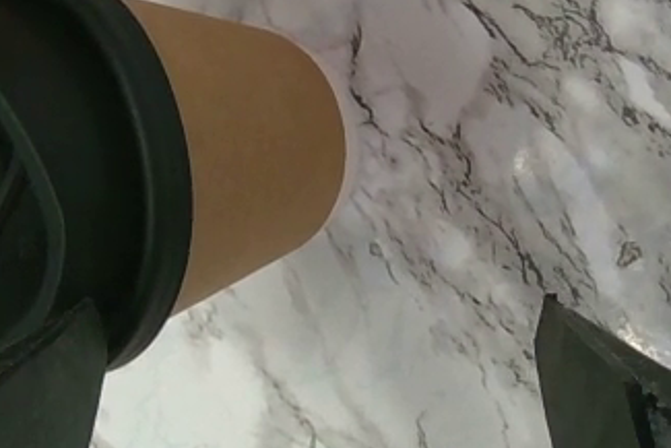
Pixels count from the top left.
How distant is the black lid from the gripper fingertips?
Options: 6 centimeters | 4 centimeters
6 centimeters
